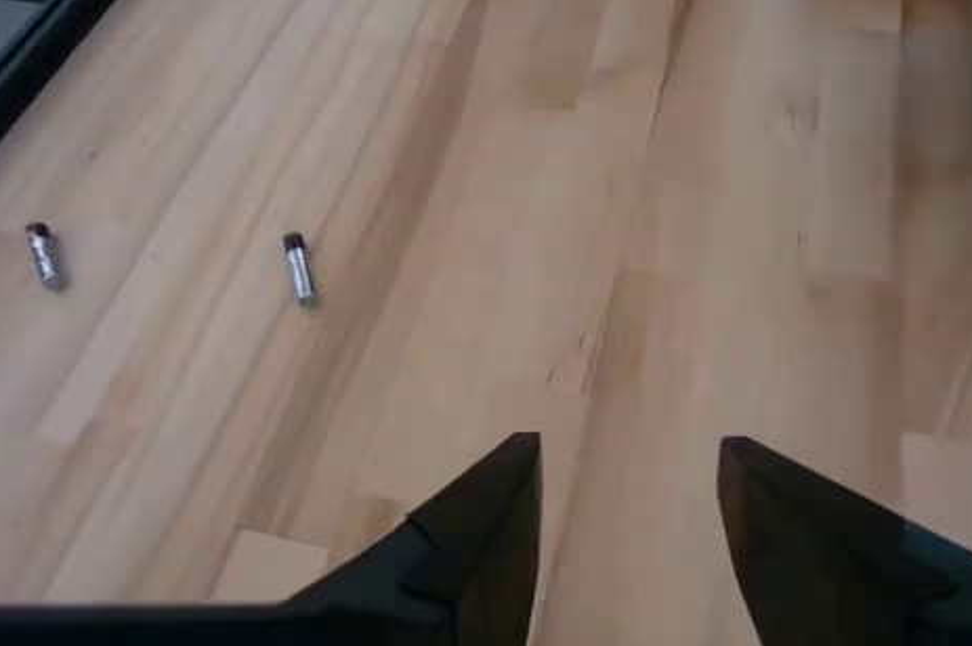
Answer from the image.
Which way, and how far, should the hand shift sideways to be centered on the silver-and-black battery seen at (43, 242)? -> 293 millimeters to the left
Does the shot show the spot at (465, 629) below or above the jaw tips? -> below
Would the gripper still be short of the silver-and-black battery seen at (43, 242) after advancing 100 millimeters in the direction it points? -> yep
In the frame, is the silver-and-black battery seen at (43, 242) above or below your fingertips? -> above
